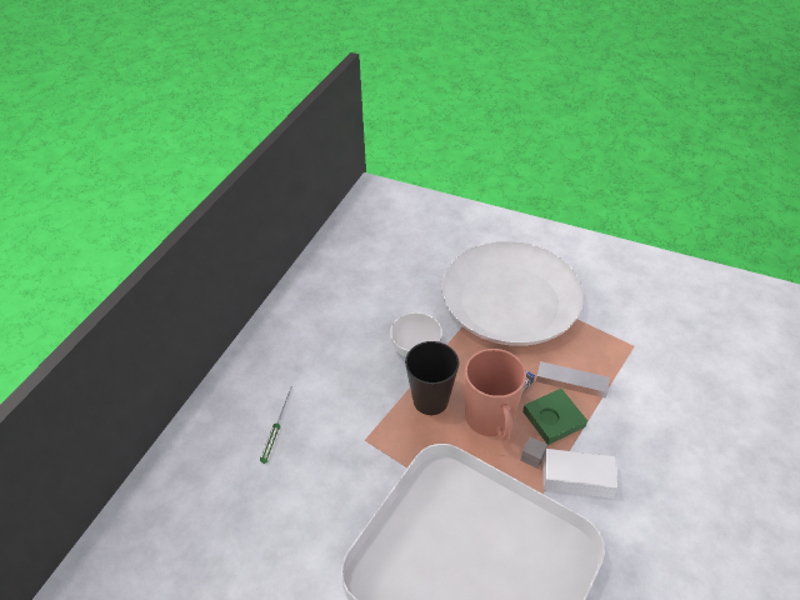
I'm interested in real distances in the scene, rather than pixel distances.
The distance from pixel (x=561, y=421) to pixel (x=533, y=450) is 3 in.
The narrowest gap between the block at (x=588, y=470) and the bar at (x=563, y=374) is 5 in.
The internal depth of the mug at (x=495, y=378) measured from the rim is 4 in.
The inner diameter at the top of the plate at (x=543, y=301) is 10 in.
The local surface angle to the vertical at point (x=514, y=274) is 90 deg.
